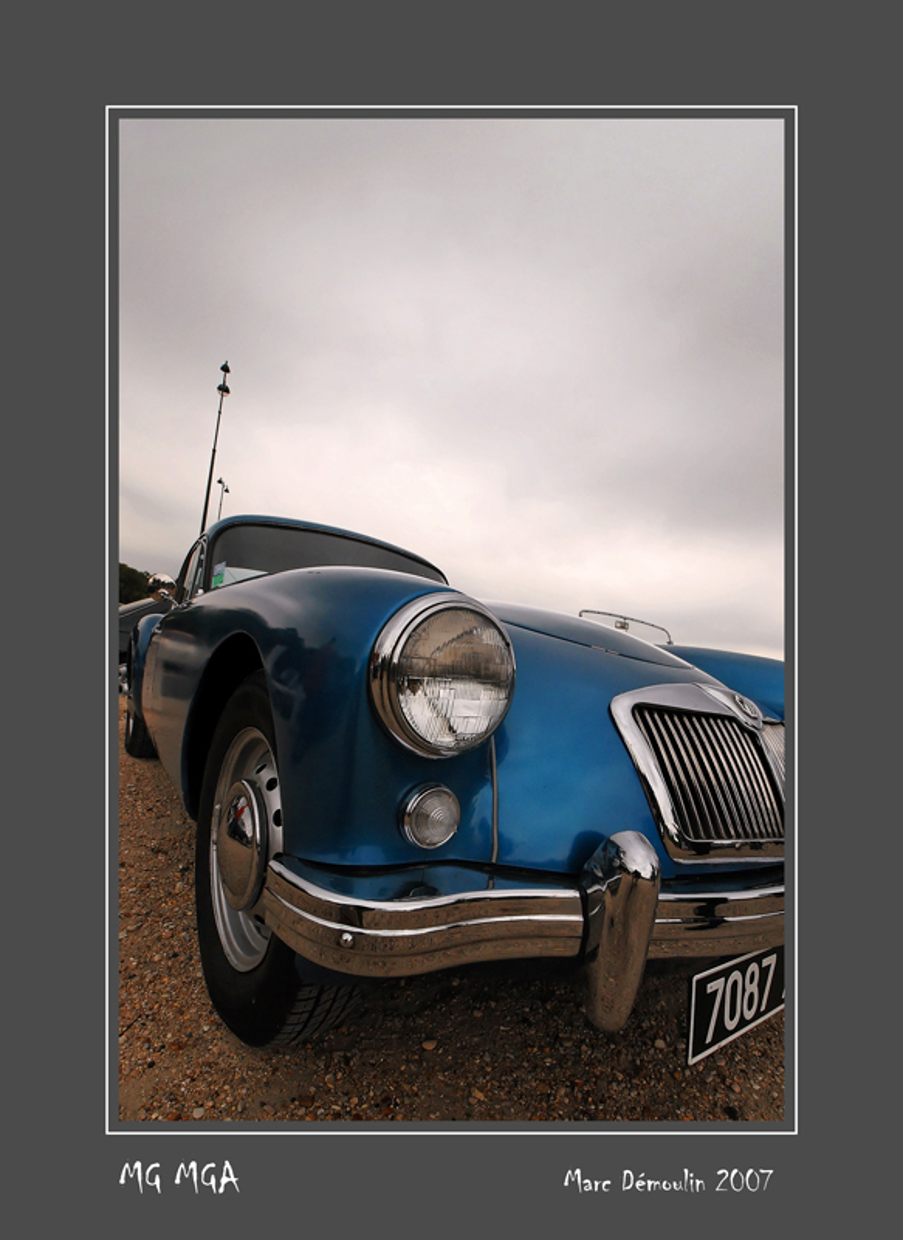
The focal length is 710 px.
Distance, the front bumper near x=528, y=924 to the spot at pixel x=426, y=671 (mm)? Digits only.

419

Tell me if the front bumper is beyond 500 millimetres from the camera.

yes

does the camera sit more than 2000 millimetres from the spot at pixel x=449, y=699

no

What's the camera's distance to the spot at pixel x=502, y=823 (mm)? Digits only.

1155

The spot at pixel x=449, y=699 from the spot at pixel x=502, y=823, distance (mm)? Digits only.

227

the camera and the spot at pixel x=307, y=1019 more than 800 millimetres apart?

yes

